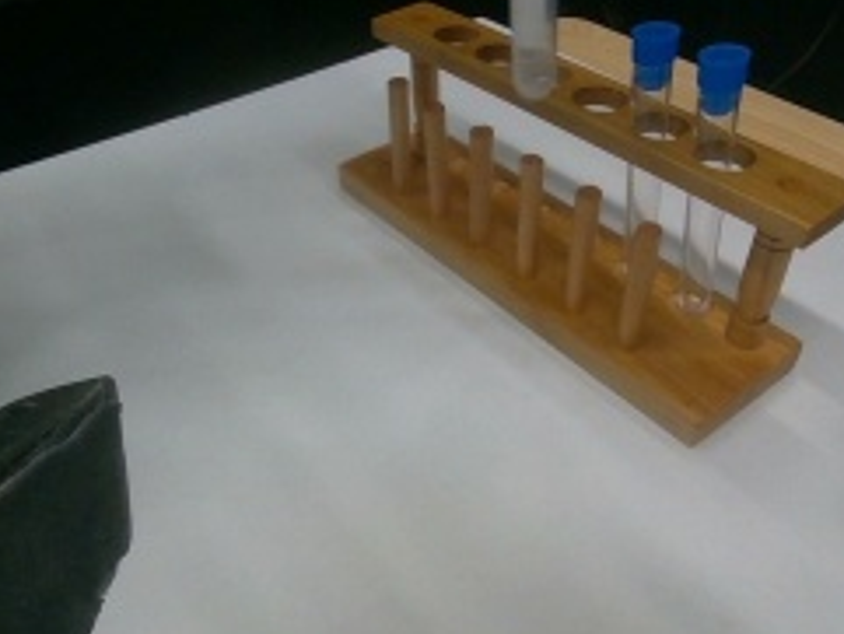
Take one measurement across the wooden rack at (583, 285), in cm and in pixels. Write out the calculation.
Real size ≈ 10.2 cm
Edge pixels: (527, 324), (626, 95)
Size in pixels = √((626 − 527)² + (324 − 95)²) = 249 px
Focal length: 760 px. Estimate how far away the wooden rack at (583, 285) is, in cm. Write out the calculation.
Depth = focal length × real size ÷ size in pixels = 760 × 10.2 ÷ 249 = 31.1 cm
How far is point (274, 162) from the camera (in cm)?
45.4
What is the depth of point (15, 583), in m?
0.067
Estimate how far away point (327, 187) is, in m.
0.432
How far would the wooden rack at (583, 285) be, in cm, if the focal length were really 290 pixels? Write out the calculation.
Depth = focal length × real size ÷ size in pixels = 290 × 10.2 ÷ 249 = 11.9 cm
